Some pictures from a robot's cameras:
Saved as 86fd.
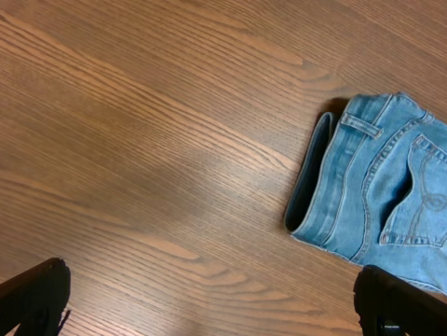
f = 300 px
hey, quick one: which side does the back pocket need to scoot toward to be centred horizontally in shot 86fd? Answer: left
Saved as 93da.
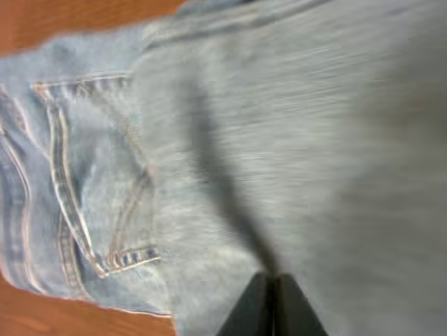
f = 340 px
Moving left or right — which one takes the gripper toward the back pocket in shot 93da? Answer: left
